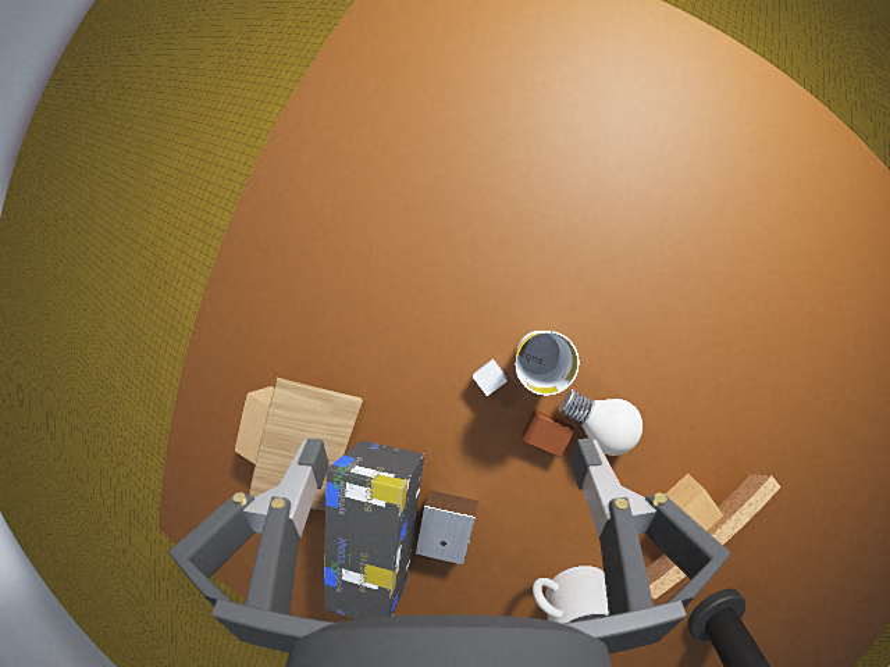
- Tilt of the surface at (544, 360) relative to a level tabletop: 0°
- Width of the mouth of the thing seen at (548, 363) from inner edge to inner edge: 5 centimetres
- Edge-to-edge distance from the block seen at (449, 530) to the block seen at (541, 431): 9 centimetres
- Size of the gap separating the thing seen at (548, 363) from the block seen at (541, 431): 3 centimetres
